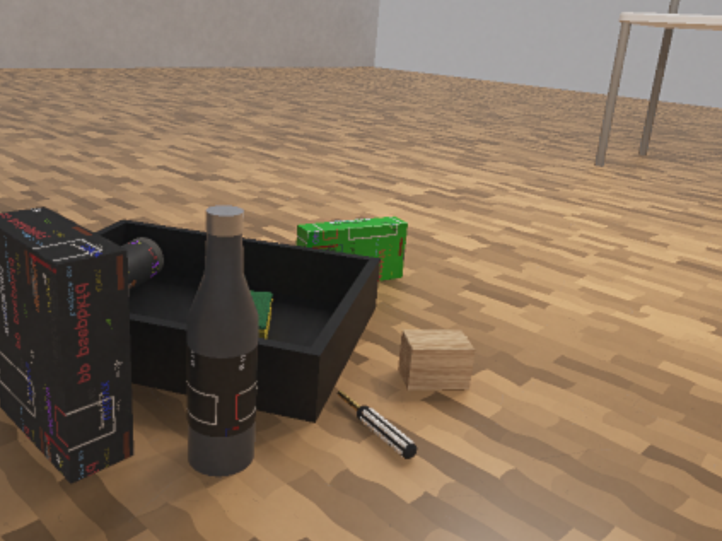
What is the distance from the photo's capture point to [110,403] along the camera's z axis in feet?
1.813

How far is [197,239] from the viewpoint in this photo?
95.2 centimetres

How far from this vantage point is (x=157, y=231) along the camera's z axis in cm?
96.2

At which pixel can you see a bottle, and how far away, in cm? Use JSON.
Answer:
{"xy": [222, 354], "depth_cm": 53.4}

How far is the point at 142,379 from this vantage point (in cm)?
69.5

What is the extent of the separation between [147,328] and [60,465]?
162 mm

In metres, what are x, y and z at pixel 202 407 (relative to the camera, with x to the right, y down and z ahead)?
(-0.133, 0.114, 0.553)

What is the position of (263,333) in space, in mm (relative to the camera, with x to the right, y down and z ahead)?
(-116, 75, 785)

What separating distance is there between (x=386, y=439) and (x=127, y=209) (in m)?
0.865

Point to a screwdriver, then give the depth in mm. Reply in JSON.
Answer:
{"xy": [383, 429], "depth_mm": 640}

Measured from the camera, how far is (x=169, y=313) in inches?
33.84

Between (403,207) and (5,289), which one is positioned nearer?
(5,289)

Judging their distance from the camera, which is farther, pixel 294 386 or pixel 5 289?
pixel 294 386

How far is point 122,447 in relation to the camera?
576 millimetres

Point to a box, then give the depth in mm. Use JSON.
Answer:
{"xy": [60, 337], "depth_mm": 499}

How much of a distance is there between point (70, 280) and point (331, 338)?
0.274m

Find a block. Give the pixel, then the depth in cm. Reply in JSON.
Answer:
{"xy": [436, 360], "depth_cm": 72.9}

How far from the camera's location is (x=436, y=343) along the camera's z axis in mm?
735

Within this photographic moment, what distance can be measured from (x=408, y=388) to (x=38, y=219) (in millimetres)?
415

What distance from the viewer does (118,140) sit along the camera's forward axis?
6.352ft
